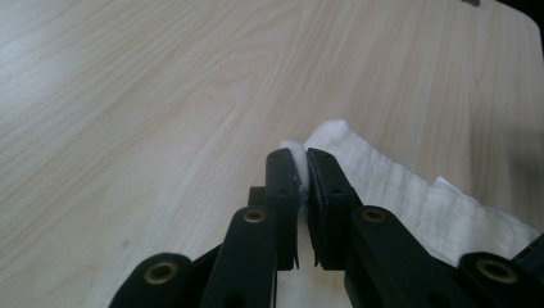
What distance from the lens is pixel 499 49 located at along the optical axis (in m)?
0.282

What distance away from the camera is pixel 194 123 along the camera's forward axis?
0.164 m

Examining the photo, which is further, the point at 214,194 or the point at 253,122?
the point at 253,122

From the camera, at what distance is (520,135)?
0.220m

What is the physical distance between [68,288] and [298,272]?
0.325 feet

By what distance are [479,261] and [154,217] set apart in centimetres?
12.6

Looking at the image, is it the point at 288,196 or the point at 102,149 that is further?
the point at 102,149

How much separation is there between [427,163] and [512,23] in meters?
0.267

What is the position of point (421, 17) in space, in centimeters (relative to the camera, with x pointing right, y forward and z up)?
(15.4, 28.1, 13.9)

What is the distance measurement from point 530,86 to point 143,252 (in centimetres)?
34.6

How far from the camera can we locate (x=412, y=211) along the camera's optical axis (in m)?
0.159

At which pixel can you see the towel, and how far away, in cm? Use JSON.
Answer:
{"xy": [385, 186], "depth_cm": 16.1}

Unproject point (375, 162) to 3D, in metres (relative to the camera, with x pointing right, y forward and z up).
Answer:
(0.063, 0.167, -0.005)

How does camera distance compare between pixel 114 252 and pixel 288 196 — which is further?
pixel 114 252

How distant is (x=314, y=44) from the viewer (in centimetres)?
22.4

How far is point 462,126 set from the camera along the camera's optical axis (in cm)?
21.1

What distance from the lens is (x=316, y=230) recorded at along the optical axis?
0.267ft

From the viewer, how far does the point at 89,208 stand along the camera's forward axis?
13.0 centimetres
